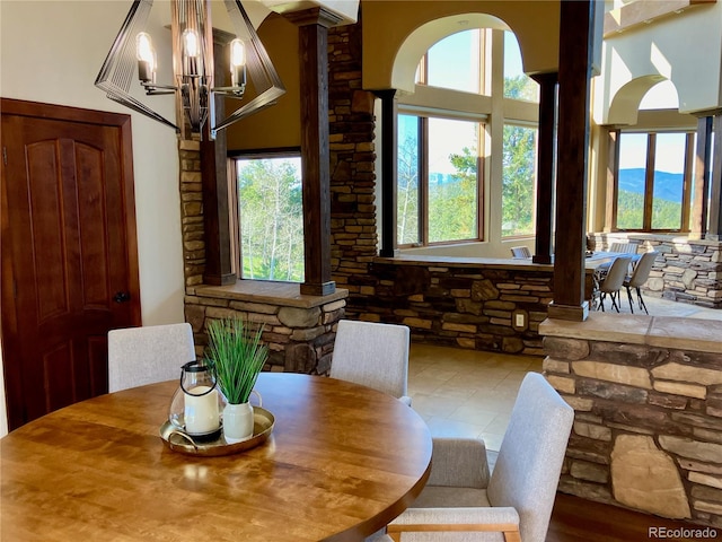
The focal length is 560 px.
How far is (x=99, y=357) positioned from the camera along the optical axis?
3580 millimetres

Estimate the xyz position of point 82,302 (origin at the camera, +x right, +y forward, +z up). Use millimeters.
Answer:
(-1721, 3469, -192)

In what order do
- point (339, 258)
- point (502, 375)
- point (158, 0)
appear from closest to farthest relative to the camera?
point (158, 0) → point (502, 375) → point (339, 258)

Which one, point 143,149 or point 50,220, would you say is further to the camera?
point 143,149

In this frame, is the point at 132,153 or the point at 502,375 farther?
the point at 502,375

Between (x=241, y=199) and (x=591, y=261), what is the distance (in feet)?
12.5

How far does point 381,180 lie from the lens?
240 inches

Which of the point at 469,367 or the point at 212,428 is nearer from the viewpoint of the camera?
the point at 212,428

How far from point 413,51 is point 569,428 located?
5.02 meters

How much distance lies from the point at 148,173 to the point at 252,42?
188cm

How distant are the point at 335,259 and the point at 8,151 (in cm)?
362

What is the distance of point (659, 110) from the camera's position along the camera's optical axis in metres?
9.41

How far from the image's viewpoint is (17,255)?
10.1ft

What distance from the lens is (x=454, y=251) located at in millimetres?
7688

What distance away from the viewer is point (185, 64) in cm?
200

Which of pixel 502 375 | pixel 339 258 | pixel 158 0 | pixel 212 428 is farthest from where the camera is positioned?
pixel 339 258

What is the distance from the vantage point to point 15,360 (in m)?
3.09

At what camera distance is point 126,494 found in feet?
4.97

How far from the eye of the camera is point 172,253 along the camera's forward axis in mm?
4098

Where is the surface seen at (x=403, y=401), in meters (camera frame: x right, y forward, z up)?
(0.18, 2.43, -0.57)

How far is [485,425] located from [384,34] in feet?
13.1

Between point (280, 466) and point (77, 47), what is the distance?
2940 mm

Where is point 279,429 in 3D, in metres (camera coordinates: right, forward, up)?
(-0.28, 1.93, -0.55)
